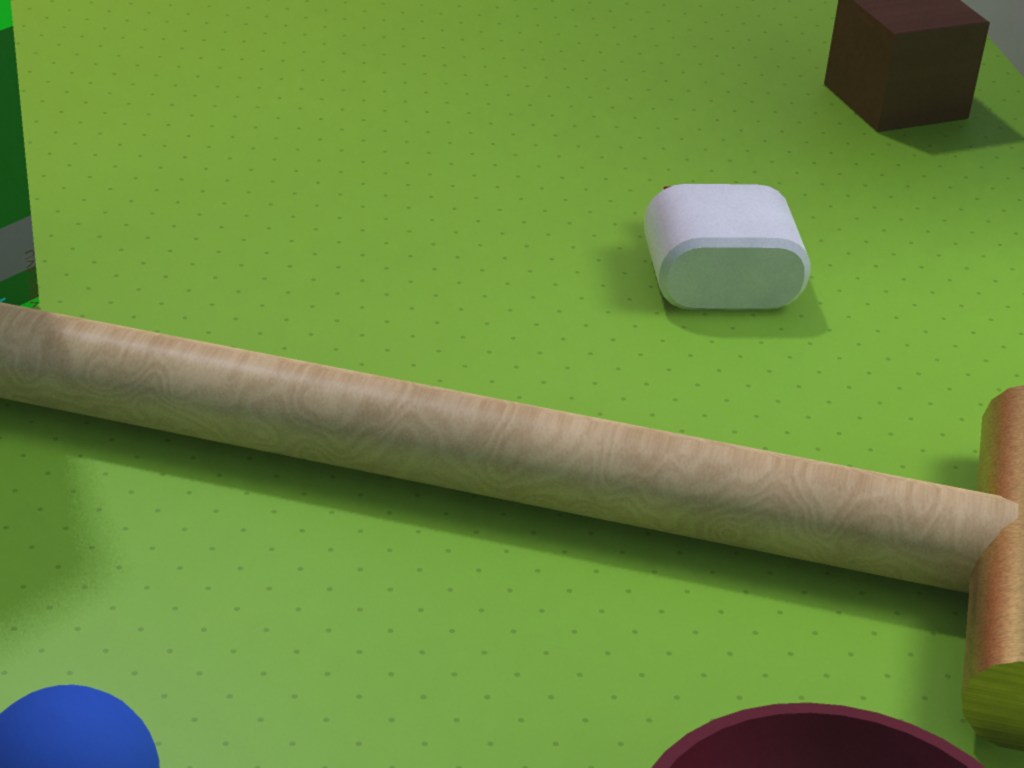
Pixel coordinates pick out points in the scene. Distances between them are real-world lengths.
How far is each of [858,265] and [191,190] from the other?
0.212 meters

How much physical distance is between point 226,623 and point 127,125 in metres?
0.249

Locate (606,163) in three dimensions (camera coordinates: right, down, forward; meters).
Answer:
(0.032, -0.074, 0.649)

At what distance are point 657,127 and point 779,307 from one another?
117 mm

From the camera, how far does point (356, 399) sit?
1.610 feet

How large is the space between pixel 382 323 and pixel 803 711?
0.204 meters

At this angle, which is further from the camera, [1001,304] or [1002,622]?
[1001,304]

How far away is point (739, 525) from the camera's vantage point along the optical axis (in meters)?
0.475

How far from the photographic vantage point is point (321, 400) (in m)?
0.491

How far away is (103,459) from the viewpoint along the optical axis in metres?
0.503

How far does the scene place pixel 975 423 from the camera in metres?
0.540

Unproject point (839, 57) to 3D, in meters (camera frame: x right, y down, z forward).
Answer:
(0.117, -0.117, 0.694)

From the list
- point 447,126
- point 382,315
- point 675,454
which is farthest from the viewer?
point 447,126

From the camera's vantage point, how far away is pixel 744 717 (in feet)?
1.325

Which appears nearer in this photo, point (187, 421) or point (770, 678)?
point (770, 678)

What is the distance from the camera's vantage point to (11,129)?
20.58 inches

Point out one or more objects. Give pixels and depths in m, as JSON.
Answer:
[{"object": "plug", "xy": [725, 247], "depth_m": 0.564}]

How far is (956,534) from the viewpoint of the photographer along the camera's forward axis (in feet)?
1.527
